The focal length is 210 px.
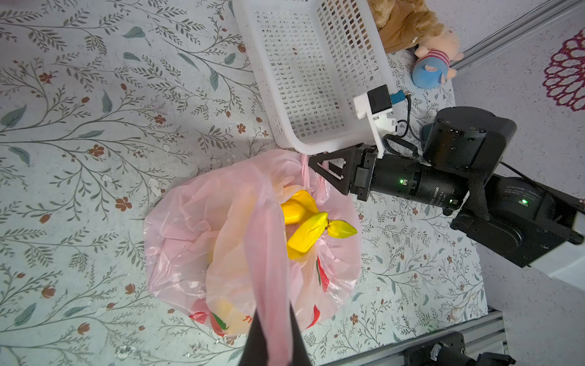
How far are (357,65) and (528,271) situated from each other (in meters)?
0.688

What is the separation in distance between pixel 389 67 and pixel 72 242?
55.2 centimetres

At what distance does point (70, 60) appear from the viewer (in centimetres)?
26.7

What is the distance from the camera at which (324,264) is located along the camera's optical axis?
1.057ft

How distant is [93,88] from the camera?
275mm

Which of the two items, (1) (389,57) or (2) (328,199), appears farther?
(1) (389,57)

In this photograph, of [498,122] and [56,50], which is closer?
[498,122]

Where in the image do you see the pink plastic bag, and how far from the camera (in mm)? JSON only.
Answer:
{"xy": [187, 230], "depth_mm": 287}

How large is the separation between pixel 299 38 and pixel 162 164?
1.191 feet

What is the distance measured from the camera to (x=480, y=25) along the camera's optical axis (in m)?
0.661

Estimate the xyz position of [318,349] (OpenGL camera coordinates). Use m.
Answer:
(0.044, -0.270, -0.374)

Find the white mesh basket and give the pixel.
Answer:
(305, 58)

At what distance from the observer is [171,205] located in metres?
0.283

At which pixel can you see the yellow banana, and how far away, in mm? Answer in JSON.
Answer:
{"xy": [305, 233], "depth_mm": 291}

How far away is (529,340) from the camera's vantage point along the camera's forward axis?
1.998 ft

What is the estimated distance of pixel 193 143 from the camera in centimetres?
32.5

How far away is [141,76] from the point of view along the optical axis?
30.5 centimetres

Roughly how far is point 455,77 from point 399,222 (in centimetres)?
61.7

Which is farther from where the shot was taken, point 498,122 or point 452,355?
point 452,355

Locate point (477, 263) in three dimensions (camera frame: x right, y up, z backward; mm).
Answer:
(512, -210, -629)
